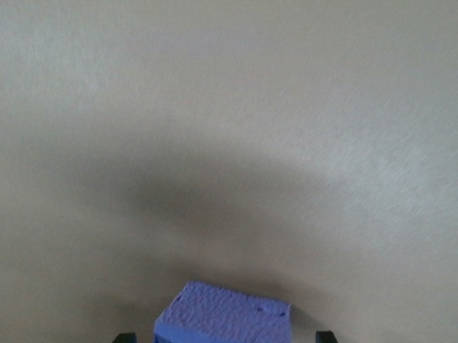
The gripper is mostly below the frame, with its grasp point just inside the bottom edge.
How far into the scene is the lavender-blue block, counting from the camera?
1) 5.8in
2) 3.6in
1

